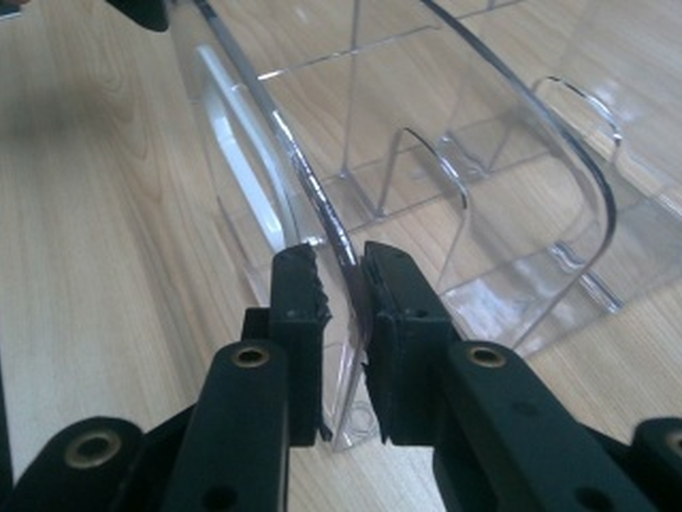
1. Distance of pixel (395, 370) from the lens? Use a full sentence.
Seen from the camera, pixel (395, 370) lies at a depth of 7.8 centimetres.
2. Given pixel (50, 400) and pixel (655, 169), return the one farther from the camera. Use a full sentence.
Depth comparison of pixel (50, 400) and pixel (655, 169): the farther is pixel (655, 169).
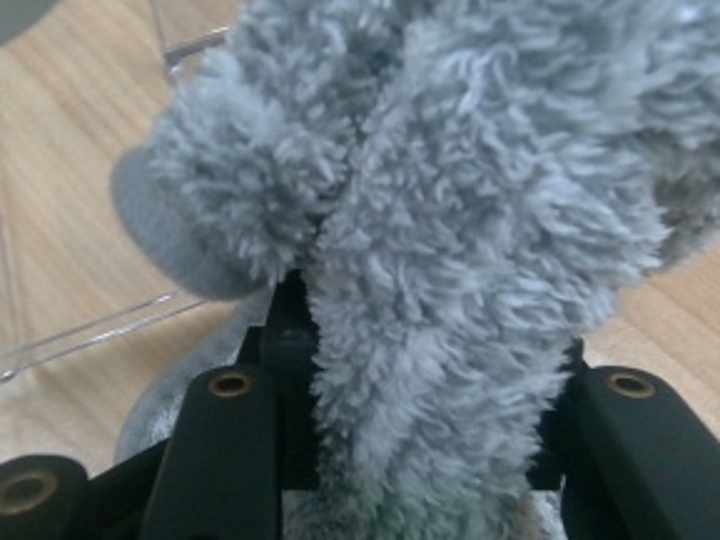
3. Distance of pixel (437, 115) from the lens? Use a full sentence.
Seen from the camera, pixel (437, 115) lies at a depth of 6.3 centimetres.
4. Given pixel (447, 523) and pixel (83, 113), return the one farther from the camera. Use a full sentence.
Depth comparison of pixel (447, 523) and pixel (83, 113): the farther is pixel (83, 113).
